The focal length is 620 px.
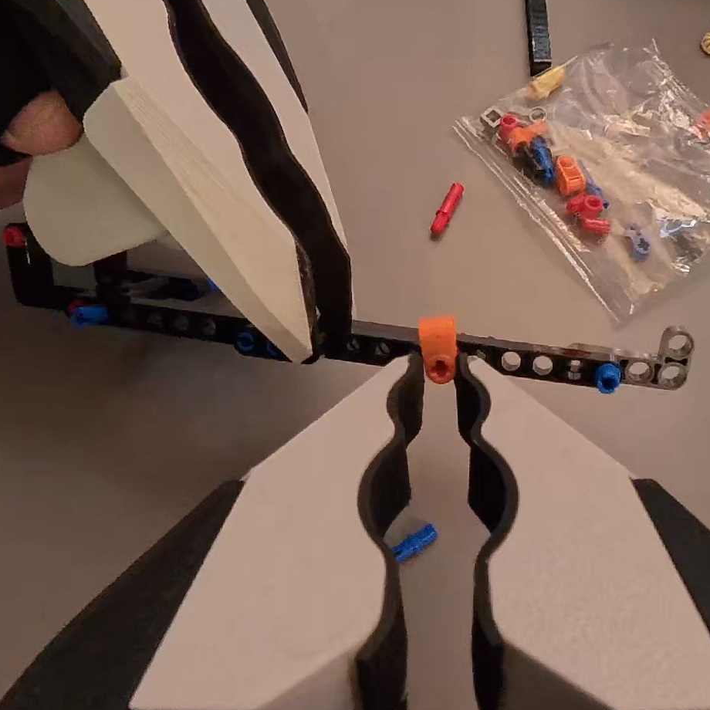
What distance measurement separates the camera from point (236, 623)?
7.2cm

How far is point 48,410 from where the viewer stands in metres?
0.23

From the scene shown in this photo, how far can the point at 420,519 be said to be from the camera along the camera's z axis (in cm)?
19.3

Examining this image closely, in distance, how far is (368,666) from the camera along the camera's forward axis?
6.6 cm

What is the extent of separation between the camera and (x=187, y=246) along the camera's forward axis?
14.4cm

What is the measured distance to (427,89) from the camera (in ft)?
0.91

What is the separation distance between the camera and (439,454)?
20.3 cm

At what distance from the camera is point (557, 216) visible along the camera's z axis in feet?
0.78

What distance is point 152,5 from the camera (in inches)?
5.85
